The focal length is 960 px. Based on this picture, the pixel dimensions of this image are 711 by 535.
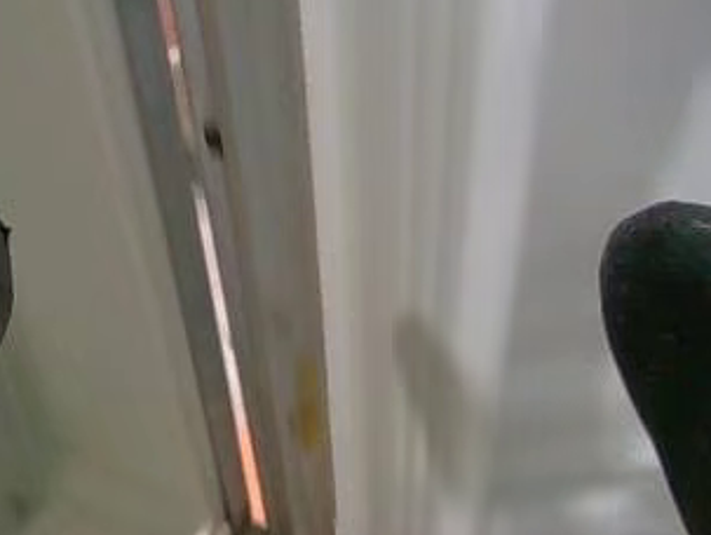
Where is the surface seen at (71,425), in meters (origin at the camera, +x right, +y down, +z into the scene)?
(-0.132, 0.073, 0.438)

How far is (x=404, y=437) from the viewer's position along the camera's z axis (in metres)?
0.286

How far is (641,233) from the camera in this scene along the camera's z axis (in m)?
0.102

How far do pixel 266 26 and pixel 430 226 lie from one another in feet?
0.258

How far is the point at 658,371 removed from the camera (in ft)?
0.321

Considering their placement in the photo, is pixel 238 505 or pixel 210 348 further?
pixel 238 505

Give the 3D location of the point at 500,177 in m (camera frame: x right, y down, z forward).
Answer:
(0.026, -0.016, 0.175)

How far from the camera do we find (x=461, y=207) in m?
0.184

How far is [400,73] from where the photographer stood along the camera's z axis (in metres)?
0.191

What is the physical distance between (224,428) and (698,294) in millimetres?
341

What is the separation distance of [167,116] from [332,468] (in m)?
0.177

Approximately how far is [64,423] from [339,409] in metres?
0.151

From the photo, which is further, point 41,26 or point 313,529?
point 313,529

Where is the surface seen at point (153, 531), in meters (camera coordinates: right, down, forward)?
(-0.096, 0.125, 0.457)

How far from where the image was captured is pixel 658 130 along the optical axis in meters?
0.290

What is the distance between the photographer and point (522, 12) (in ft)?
0.485

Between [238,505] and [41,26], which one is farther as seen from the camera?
[238,505]

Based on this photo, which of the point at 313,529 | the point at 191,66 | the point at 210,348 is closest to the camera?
the point at 191,66

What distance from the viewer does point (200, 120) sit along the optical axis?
278 mm

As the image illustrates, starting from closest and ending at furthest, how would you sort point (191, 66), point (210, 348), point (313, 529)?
point (191, 66) < point (210, 348) < point (313, 529)

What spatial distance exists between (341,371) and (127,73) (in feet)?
0.423

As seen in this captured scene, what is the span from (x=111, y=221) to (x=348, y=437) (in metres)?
0.121

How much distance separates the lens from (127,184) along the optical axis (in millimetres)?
309
